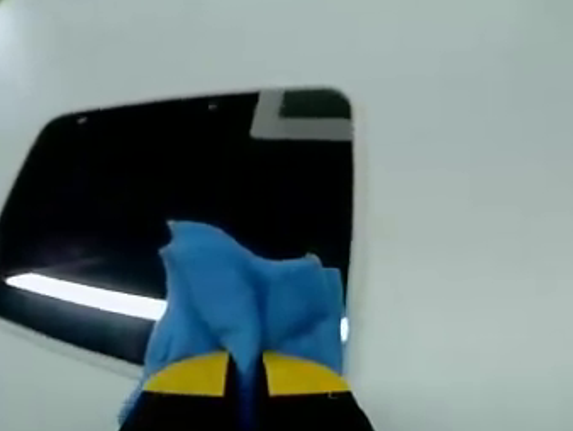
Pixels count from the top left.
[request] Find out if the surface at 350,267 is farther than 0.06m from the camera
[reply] Yep
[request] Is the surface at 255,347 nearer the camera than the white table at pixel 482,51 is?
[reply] Yep
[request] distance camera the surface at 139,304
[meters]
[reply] 0.151m
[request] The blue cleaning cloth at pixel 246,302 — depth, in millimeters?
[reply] 116mm
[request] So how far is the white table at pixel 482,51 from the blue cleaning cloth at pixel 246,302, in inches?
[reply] 9.1in
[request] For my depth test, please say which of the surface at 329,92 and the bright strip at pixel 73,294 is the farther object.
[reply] The surface at 329,92
